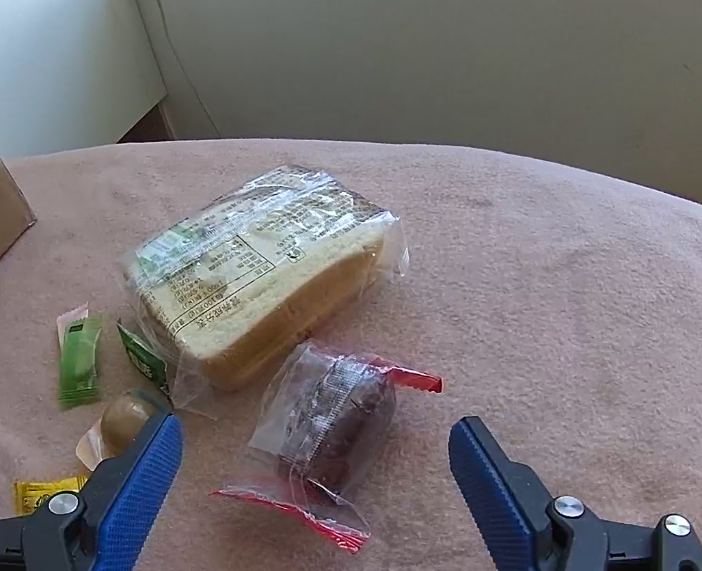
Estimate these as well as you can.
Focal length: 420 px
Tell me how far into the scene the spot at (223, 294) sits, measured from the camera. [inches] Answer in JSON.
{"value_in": 6.0}

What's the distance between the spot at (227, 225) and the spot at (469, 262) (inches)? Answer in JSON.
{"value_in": 4.5}

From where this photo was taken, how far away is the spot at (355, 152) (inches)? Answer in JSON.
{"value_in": 10.7}

